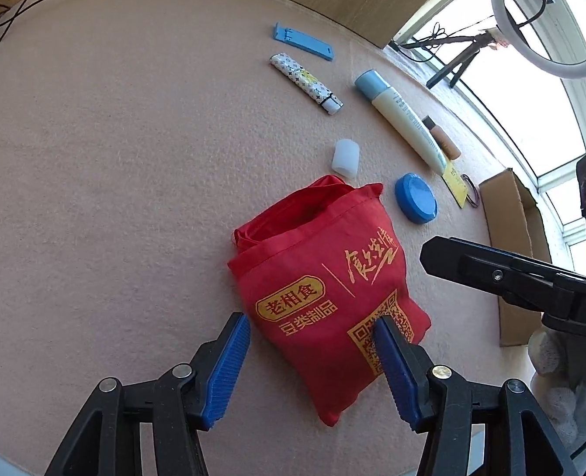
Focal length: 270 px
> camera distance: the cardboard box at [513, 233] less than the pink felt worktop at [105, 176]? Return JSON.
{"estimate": false}
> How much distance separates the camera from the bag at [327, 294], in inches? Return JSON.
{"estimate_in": 4.6}
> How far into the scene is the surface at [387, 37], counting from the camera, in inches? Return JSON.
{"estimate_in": 13.8}
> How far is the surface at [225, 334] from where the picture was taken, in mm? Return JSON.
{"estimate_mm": 99}
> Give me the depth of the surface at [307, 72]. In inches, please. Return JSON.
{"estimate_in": 8.7}
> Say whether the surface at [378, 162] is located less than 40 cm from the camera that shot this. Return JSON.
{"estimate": true}
